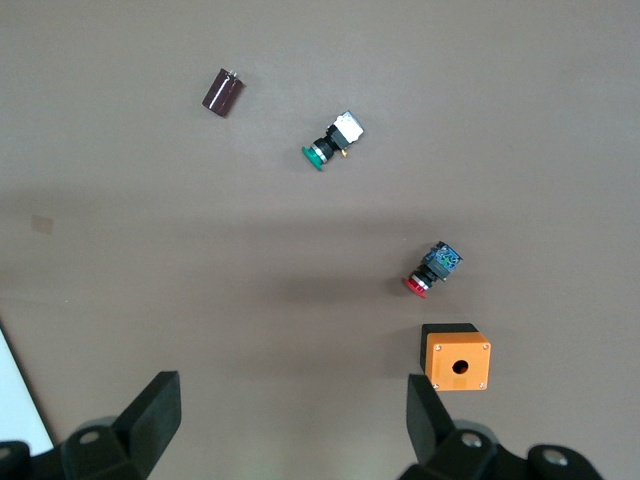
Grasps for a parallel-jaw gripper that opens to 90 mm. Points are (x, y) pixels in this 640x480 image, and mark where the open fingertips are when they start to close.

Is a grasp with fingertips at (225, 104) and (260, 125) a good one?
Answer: No

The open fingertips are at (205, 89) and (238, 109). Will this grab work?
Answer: Yes

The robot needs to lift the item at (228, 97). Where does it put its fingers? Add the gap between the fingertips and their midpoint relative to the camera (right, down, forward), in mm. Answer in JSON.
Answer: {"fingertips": [[207, 83], [242, 105]], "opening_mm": 51, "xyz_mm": [-125, -189, 494]}

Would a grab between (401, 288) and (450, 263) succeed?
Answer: No

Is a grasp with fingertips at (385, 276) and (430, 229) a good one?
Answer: No

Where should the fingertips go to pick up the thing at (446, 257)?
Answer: [[414, 256], [447, 280]]

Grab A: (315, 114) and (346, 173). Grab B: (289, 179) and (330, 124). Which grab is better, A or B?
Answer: A

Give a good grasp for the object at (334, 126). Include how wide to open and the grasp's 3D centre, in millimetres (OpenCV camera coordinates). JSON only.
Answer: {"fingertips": [[319, 125], [348, 161]], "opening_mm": 59, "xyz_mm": [15, -128, 507]}

